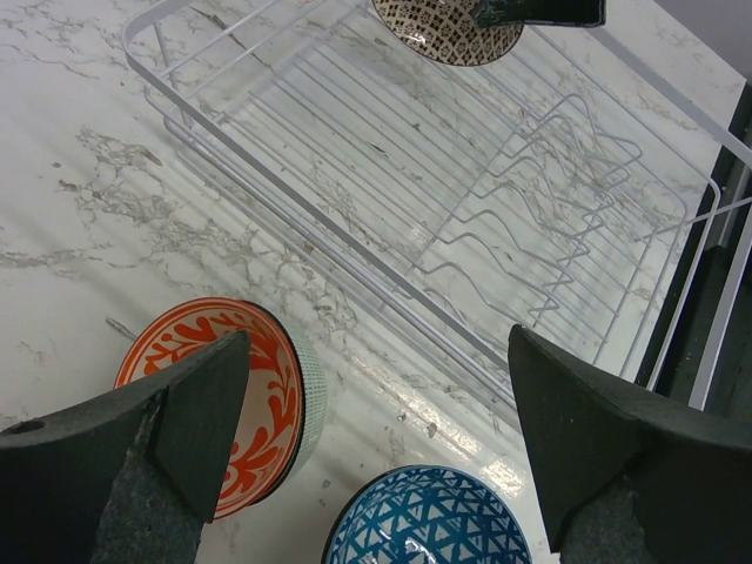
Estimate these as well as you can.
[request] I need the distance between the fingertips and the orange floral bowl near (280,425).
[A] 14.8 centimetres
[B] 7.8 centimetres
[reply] [A]
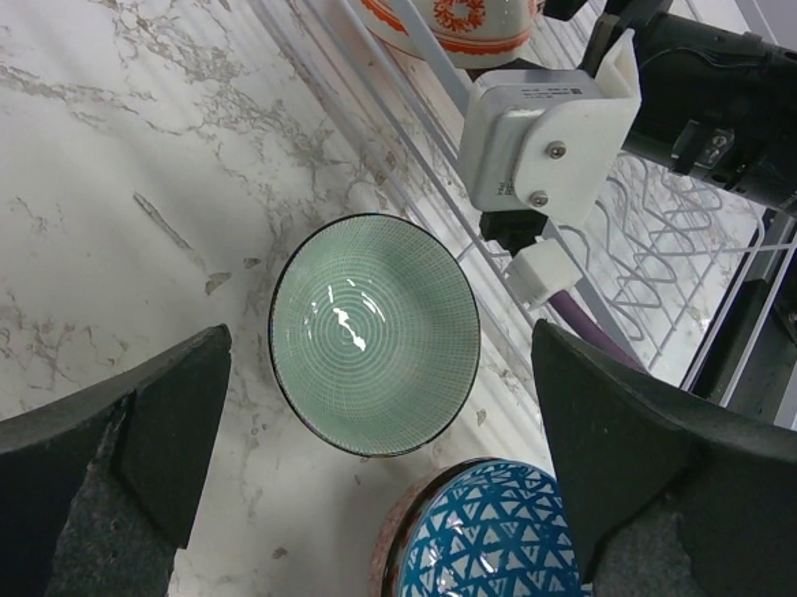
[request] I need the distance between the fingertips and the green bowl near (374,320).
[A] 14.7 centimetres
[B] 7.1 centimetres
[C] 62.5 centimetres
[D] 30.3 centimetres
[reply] [A]
